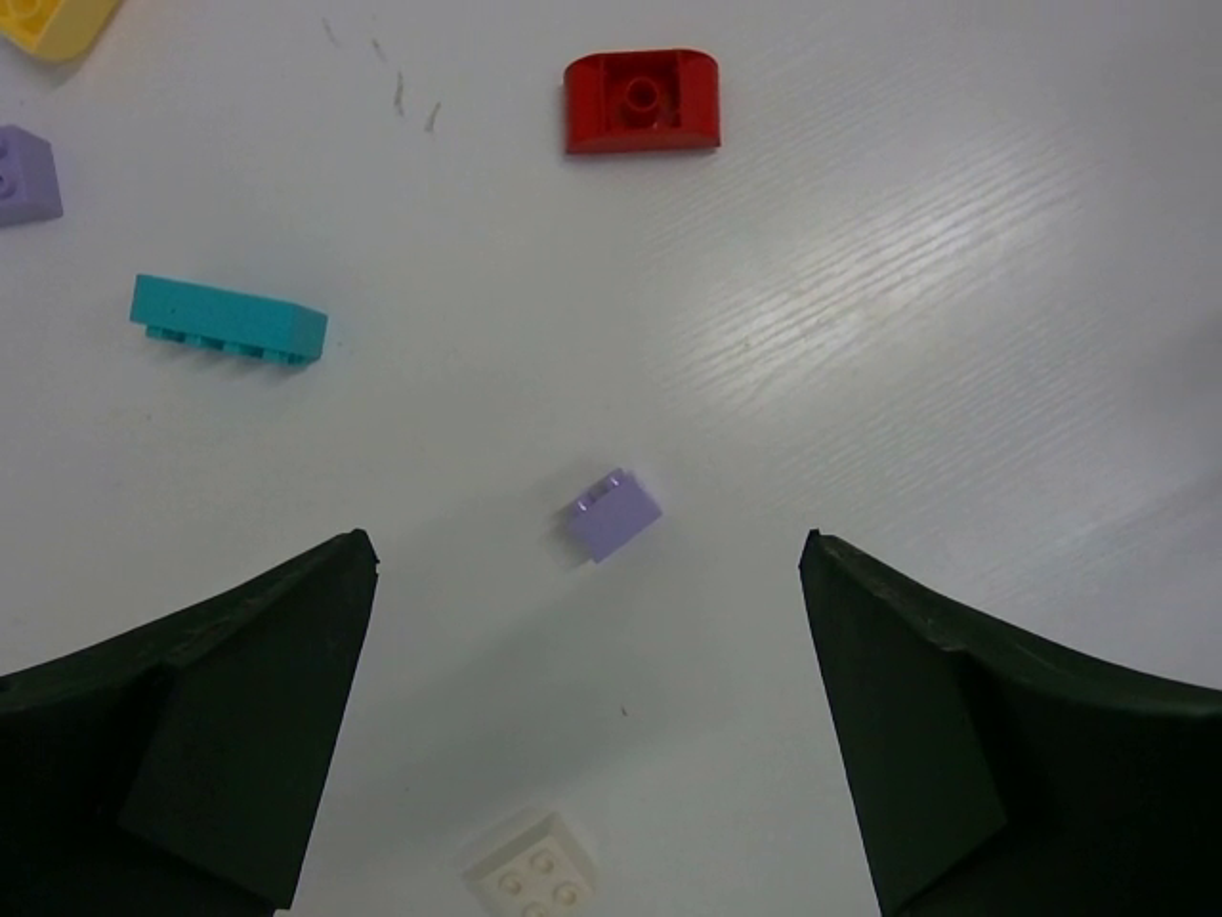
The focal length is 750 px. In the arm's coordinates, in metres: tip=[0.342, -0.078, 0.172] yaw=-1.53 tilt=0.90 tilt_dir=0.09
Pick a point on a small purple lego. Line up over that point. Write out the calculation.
Small purple lego: at (613, 511)
Spot straight below the gripper: (621, 517)
Offset right in the image: about -0.003 m
Offset up in the image: about 0.002 m
Image right, in the arm's axes = (cos(yaw), sin(yaw)) = (cos(-1.53), sin(-1.53)) = (0.041, -0.999)
Image up, in the arm's axes = (-sin(yaw), cos(yaw)) = (0.999, 0.041)
Move = offset right * image right + offset up * image up = -0.003 * (0.041, -0.999) + 0.002 * (0.999, 0.041) = (0.002, 0.003) m
Goal = tip + move = (0.342, -0.078) + (0.002, 0.003) = (0.344, -0.075) m
Distance to move = sqrt(0.002^2 + 0.003^2) = 0.004 m
Already lined up (within 0.02 m)? 0.004 < 0.02, so yes
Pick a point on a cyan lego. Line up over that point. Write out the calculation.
Cyan lego: at (184, 314)
Spot straight below the gripper: (621, 517)
Offset right in the image: about -0.168 m
Offset up in the image: about 0.080 m
Image right, in the arm's axes = (cos(yaw), sin(yaw)) = (cos(-1.53), sin(-1.53)) = (0.041, -0.999)
Image up, in the arm's axes = (-sin(yaw), cos(yaw)) = (0.999, 0.041)
Move = offset right * image right + offset up * image up = -0.168 * (0.041, -0.999) + 0.080 * (0.999, 0.041) = (0.073, 0.171) m
Goal = tip + move = (0.342, -0.078) + (0.073, 0.171) = (0.415, 0.093) m
Distance to move = sqrt(0.073^2 + 0.171^2) = 0.186 m
Already lined up (within 0.02 m)? 0.186 >= 0.02, so no
